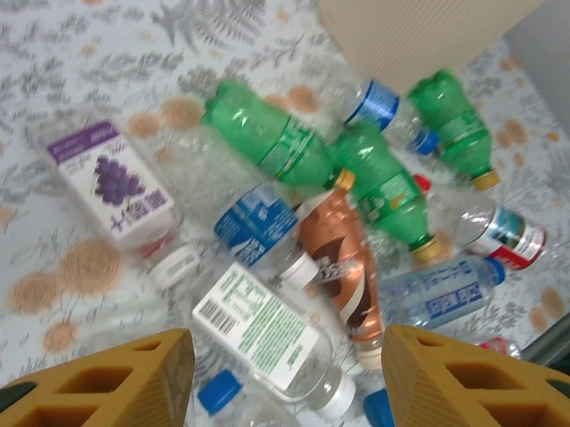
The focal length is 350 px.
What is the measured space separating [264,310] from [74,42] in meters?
0.323

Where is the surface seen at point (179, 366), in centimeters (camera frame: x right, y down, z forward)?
(-2.4, 3.7, 8.3)

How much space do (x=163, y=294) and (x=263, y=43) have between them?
1.052ft

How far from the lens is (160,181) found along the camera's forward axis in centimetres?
28.5

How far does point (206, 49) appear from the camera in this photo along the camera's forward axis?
0.399 m

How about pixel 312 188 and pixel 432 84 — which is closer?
pixel 312 188

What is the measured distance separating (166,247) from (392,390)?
22.2cm

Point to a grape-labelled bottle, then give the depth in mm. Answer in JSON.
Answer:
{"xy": [117, 182], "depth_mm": 273}

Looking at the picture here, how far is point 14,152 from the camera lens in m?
0.294

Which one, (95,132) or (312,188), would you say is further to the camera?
(312,188)

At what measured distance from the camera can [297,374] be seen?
0.268 meters

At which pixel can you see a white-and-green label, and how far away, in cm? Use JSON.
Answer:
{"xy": [268, 334], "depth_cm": 27.3}

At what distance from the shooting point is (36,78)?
0.321 meters

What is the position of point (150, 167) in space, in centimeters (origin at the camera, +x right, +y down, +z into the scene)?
(-10.7, -3.8, 28.7)

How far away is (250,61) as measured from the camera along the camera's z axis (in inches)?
16.32

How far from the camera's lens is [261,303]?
280 mm

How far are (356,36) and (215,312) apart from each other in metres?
0.379

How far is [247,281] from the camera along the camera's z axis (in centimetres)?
28.1
